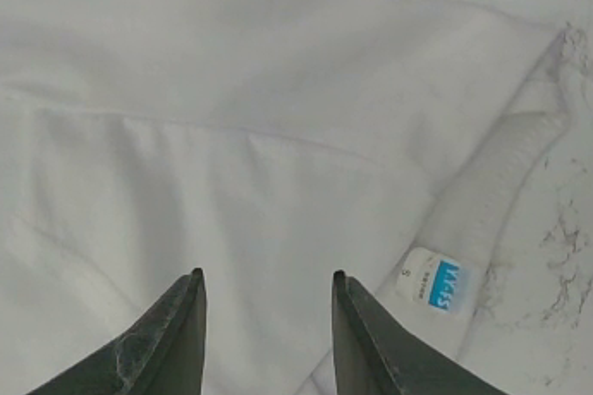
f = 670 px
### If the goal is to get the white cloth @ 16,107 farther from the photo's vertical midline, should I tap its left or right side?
right

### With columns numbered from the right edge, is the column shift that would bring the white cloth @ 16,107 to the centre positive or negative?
negative

